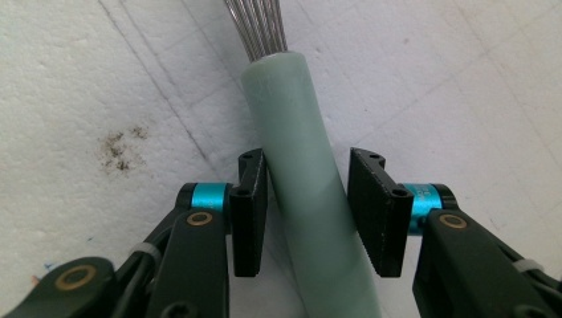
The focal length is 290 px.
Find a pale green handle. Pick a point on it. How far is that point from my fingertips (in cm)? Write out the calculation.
Where the fingertips would meet: pixel (305, 178), depth ≈ 11.4 cm
Pale green handle: pixel (333, 268), depth ≈ 8.0 cm
Ahead = object depth - fingertip depth = 8.0 - 11.4 = -3.4 cm
Right of the fingertips ≈ 0.5 cm
Down from the fingertips ≈ 2.3 cm
Straight-line distance = √(ahead² + right² + down²) = √((-3.4)² + 0.5² + 2.3²) = 4.1 cm
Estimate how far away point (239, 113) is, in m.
0.110
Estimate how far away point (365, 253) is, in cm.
8.6
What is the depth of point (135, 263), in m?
0.061
